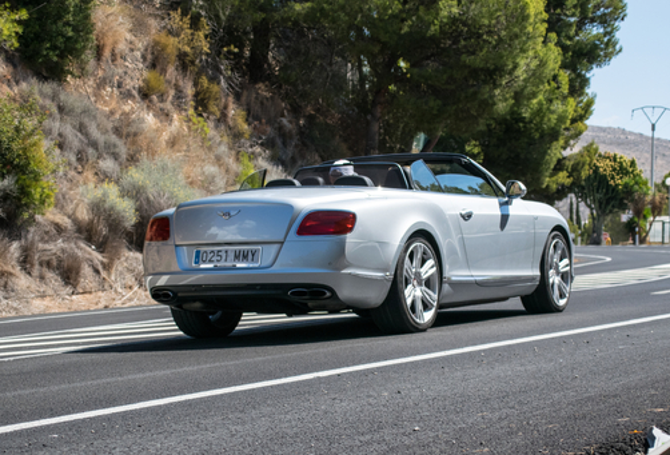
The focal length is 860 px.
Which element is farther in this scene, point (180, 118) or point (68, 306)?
point (180, 118)

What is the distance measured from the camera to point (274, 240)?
20.5 feet

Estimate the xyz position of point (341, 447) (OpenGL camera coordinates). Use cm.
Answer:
(2, -86, -337)

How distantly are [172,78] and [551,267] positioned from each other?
57.4 ft

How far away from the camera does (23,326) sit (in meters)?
9.84

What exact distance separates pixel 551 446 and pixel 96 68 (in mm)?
20537

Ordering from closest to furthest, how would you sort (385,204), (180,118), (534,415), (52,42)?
1. (534,415)
2. (385,204)
3. (52,42)
4. (180,118)

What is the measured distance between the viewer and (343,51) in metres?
26.6

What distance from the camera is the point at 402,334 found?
22.5ft

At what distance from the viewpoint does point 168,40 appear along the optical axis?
79.5ft

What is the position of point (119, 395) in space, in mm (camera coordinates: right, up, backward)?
(-1119, -873, -4535)

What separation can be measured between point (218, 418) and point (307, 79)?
23.8m

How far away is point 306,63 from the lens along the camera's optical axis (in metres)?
27.0

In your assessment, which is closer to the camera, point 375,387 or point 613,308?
point 375,387

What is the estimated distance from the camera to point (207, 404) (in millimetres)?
4218

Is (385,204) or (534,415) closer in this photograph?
(534,415)

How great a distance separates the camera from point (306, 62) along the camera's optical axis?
27.0m

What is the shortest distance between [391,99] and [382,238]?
66.5 feet

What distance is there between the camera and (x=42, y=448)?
136 inches

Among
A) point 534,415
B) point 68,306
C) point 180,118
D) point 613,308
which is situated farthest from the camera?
point 180,118

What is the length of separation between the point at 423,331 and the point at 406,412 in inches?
121

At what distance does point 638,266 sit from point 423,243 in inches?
629

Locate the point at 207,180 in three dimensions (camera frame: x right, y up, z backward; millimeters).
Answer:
(-3081, 1132, -20947)
